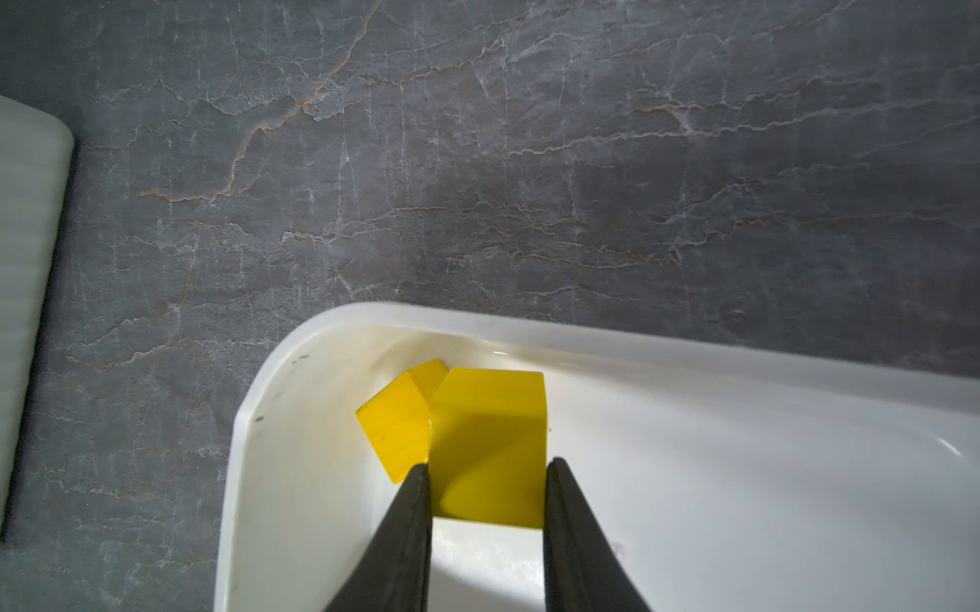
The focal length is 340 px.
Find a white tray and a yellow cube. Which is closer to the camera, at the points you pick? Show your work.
White tray: pixel (781, 479), depth ≈ 12.1 cm
Yellow cube: pixel (488, 409), depth ≈ 8.5 cm
Compare the depths: 8.5 < 12.1
Closer to the camera: yellow cube
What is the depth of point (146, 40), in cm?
22.4
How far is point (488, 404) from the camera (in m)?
0.09
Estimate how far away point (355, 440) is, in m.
0.16
